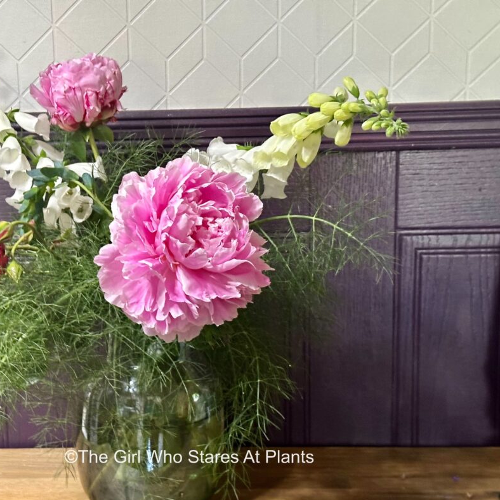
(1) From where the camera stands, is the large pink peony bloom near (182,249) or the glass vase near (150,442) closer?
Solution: When the large pink peony bloom near (182,249) and the glass vase near (150,442) are compared by distance to the camera, the closer is the large pink peony bloom.
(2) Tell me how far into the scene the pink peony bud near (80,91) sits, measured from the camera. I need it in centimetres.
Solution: The distance from the camera to the pink peony bud near (80,91) is 82.3 cm.
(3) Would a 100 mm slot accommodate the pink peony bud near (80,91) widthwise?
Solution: yes
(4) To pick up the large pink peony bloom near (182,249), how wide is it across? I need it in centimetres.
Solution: The large pink peony bloom near (182,249) is approximately 14.2 cm in width.
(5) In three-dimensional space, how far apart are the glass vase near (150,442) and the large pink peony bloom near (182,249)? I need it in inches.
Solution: The large pink peony bloom near (182,249) lies at a distance from the glass vase near (150,442) of about 8.6 in.
